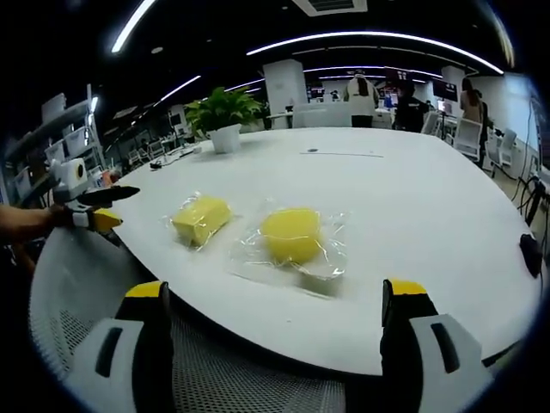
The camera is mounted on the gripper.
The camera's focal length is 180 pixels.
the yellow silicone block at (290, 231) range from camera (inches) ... 8.6
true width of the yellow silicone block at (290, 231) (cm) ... 6.8
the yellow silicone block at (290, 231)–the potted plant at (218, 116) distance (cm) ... 70.0
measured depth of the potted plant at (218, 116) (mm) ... 706
